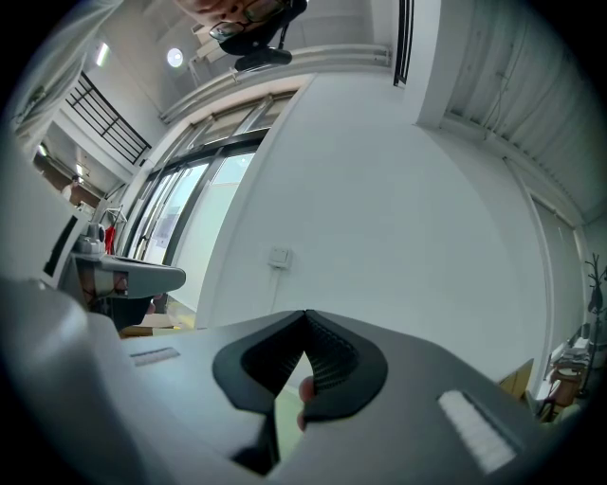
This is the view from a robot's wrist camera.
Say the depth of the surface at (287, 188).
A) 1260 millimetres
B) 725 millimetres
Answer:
B
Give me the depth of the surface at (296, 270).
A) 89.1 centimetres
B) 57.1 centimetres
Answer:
B
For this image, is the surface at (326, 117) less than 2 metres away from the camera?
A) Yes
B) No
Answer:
A
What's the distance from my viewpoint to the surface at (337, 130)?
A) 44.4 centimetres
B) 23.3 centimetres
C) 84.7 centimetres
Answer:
C
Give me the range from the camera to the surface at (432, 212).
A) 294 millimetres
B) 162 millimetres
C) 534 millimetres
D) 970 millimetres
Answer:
C
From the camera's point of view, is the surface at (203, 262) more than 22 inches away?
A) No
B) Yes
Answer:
B
